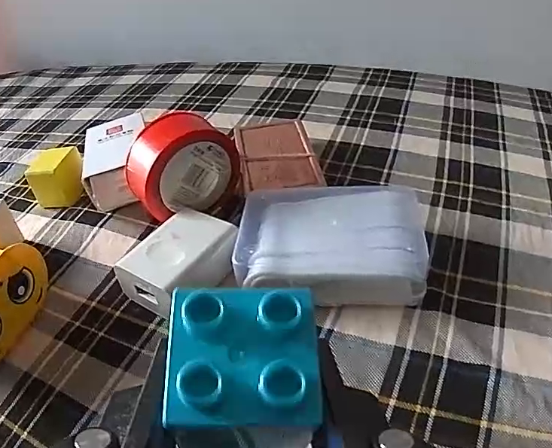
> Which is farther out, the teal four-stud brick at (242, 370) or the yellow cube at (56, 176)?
The yellow cube
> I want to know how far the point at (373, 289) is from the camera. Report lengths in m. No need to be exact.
Approximately 0.18 metres
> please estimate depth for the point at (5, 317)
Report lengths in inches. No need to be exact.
Approximately 7 inches
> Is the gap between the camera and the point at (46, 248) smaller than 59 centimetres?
Yes
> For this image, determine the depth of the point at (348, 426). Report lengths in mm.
Approximately 85 millimetres
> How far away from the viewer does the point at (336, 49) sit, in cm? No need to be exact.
Approximately 40 centimetres
